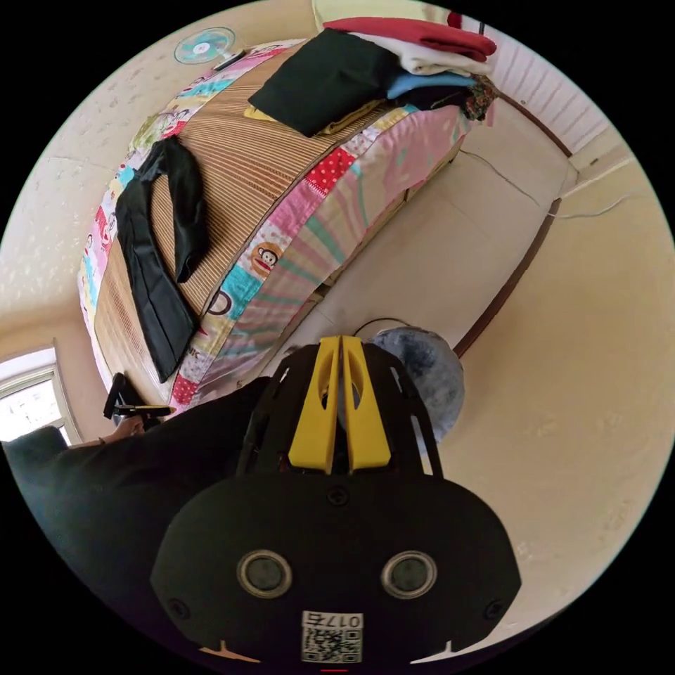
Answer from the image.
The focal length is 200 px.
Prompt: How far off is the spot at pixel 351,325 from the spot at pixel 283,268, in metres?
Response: About 0.580 metres

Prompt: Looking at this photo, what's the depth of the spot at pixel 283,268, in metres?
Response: About 0.422 metres

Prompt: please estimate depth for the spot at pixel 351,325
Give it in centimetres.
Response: About 96.5 centimetres

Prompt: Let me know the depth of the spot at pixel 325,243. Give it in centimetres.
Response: About 47.0 centimetres

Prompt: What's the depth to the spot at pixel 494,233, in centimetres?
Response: About 74.0 centimetres

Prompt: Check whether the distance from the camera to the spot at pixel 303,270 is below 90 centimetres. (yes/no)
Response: Yes

